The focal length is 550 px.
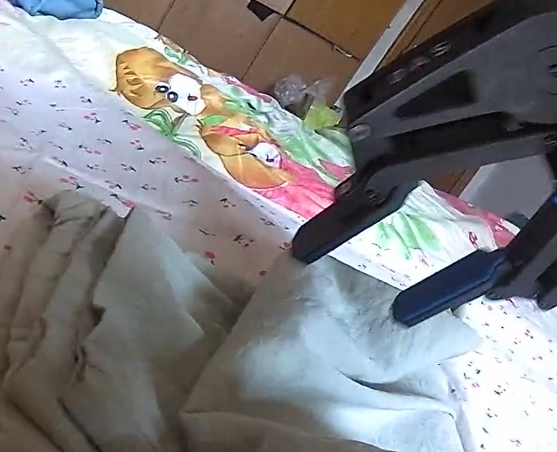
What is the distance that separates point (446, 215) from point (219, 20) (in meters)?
1.496

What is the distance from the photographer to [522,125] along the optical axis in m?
0.161

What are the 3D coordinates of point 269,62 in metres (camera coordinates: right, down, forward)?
(-0.045, -0.700, 2.250)

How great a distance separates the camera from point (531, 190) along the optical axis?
2.881m

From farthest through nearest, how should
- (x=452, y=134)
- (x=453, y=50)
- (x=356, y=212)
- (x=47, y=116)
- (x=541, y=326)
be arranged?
(x=541, y=326)
(x=47, y=116)
(x=356, y=212)
(x=452, y=134)
(x=453, y=50)

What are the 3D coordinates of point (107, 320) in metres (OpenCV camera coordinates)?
(-0.055, 0.029, 0.168)

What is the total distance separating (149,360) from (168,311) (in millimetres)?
29

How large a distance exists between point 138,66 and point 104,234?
54.9cm

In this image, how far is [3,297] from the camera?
20.6cm

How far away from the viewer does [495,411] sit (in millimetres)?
375

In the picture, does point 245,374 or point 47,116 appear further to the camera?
point 47,116

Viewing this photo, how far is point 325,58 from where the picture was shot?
2288 millimetres

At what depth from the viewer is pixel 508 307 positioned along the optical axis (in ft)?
2.234

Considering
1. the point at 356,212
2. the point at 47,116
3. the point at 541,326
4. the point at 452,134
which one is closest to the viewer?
the point at 452,134

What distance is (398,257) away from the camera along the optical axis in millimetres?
629

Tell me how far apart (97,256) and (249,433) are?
102 mm

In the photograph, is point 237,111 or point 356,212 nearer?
point 356,212

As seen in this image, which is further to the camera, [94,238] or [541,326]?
[541,326]

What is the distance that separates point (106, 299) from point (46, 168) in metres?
0.182

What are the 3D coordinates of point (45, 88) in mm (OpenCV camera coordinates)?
(-209, -134, 456)

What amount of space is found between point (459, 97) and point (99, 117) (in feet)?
1.204

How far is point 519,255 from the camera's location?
0.203 meters

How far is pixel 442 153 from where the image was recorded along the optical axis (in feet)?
0.558
